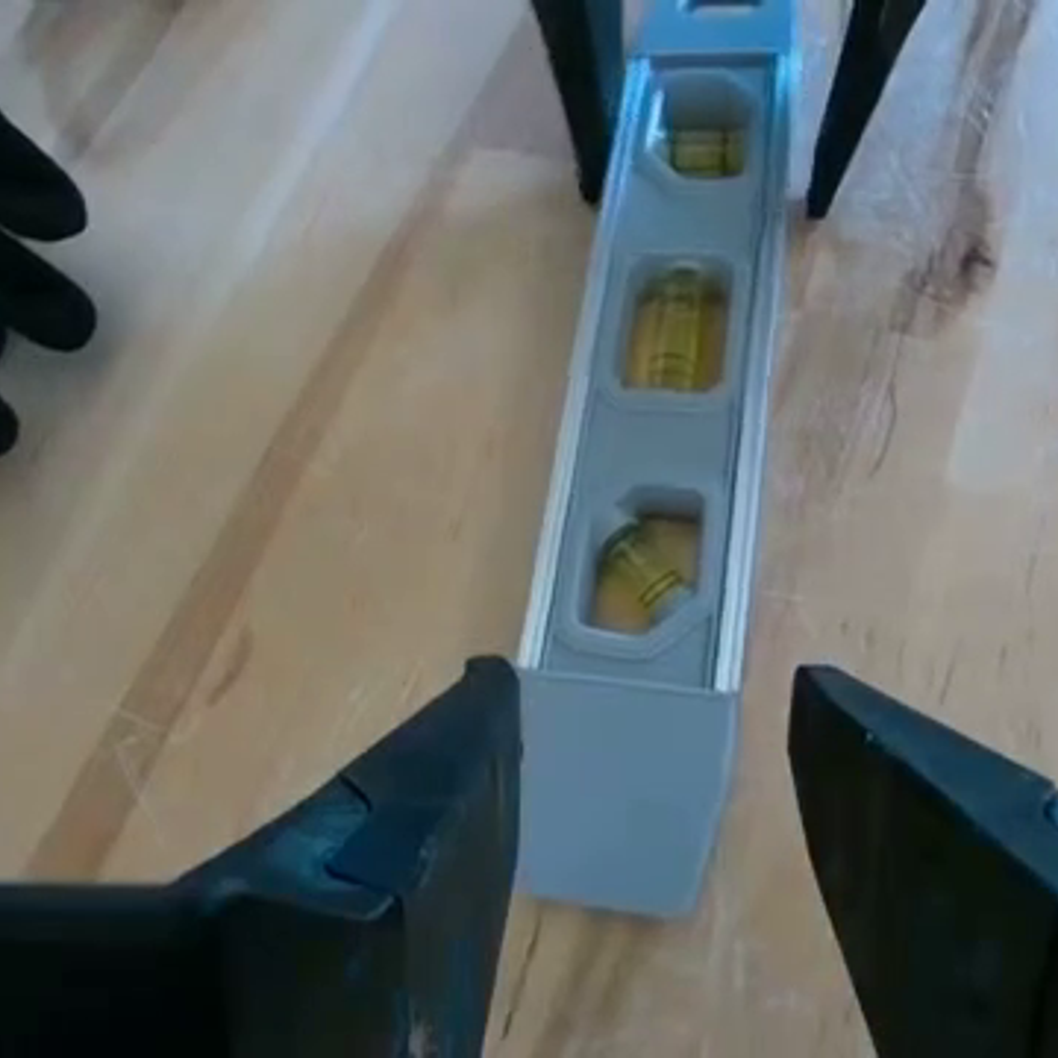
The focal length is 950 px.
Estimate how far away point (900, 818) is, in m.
0.07
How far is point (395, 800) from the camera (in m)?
0.07
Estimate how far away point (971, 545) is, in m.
0.18
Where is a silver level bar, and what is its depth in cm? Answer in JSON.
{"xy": [627, 692], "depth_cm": 16.5}
